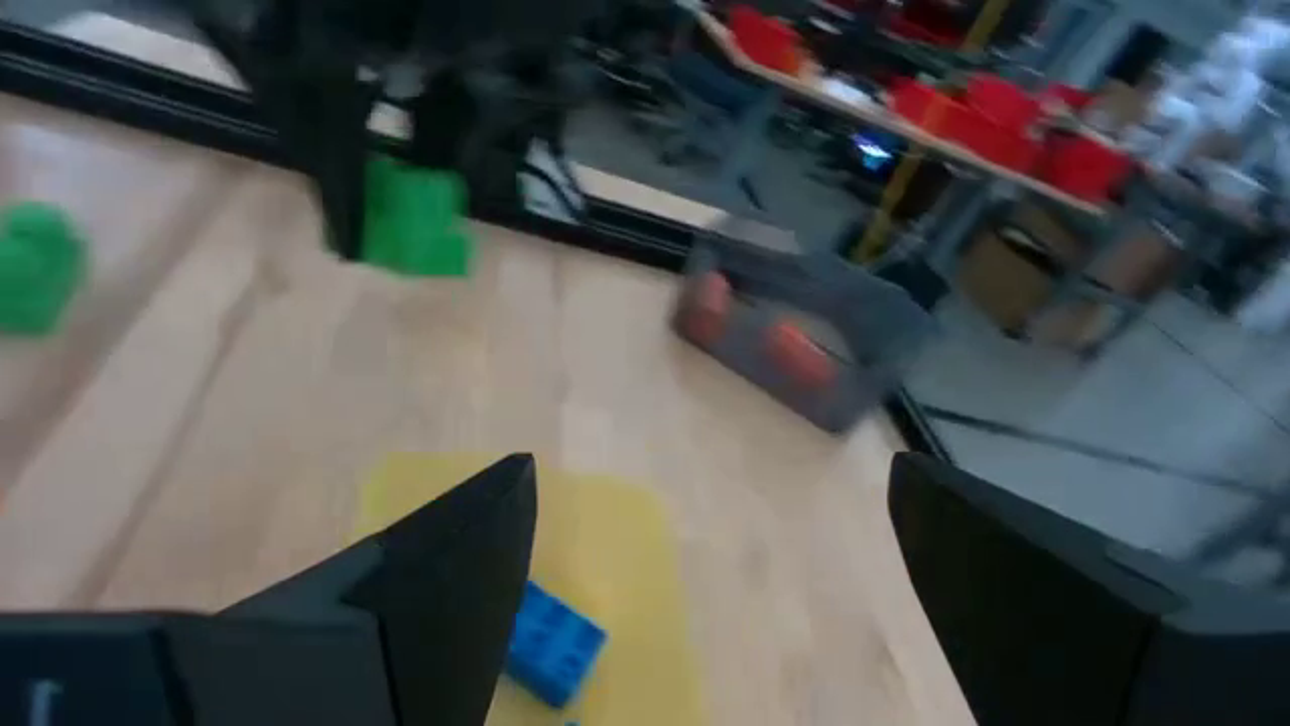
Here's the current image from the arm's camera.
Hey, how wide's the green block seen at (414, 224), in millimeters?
~36 mm

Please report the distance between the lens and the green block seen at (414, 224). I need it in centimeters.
~24.7 cm

